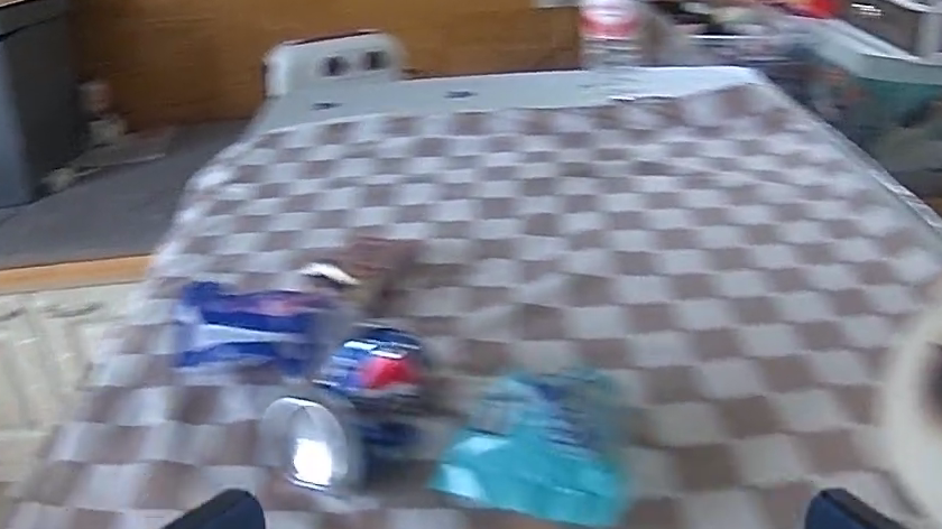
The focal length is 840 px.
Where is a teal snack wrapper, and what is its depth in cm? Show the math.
Position in the image: (538, 446)
Opposite edges: (449, 448), (620, 448)
Span in the image = 620 - 449 = 171 px
Actual span: about 8.8 cm
Distance from the camera = focal length * actual span / span in the image = 840 * 8.8 / 171 = 43.2 cm
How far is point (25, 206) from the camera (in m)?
1.355
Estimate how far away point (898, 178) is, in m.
1.348
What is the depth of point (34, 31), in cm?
134.3
